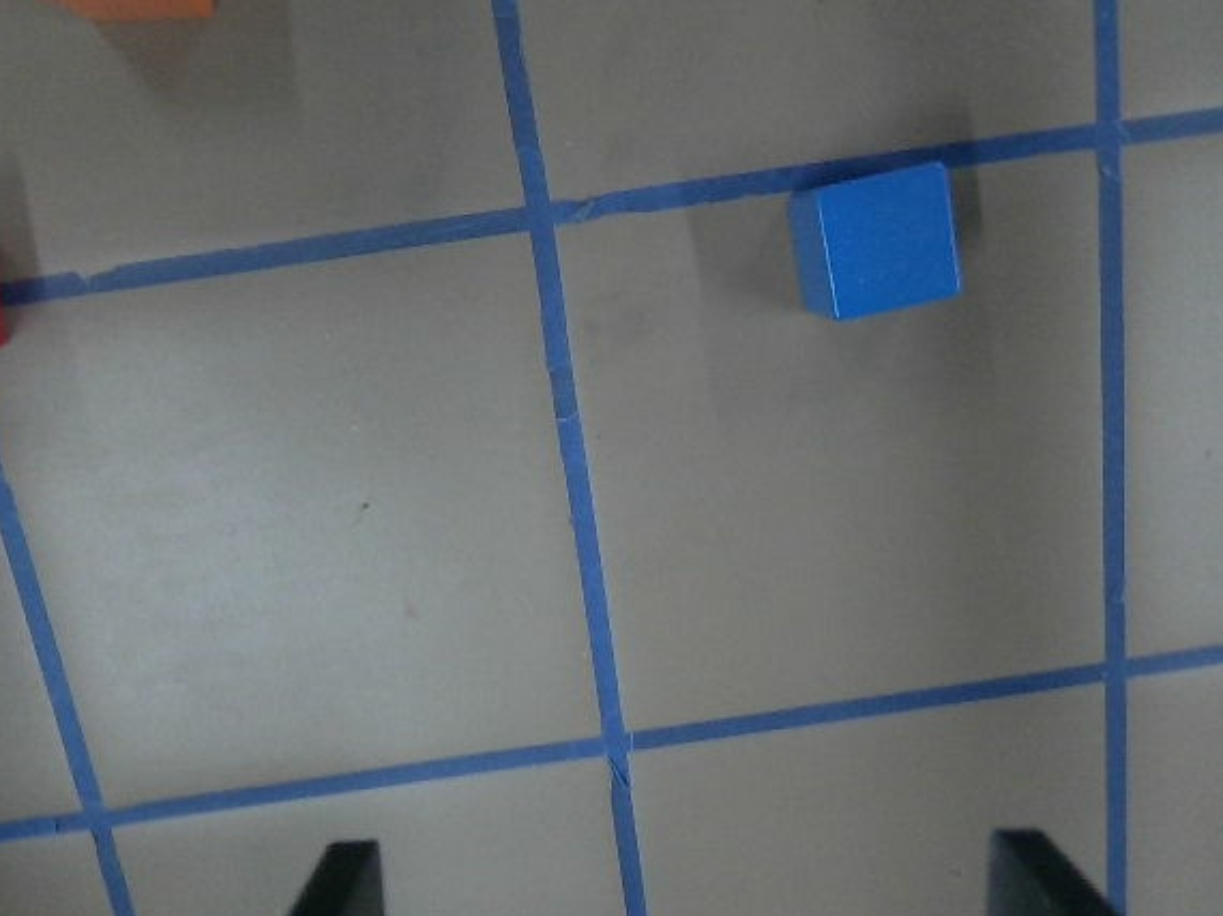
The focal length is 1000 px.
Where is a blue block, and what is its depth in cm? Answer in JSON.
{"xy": [874, 234], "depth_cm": 36.9}
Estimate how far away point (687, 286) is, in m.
0.420
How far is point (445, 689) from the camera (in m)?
0.460
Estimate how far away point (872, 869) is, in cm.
49.3
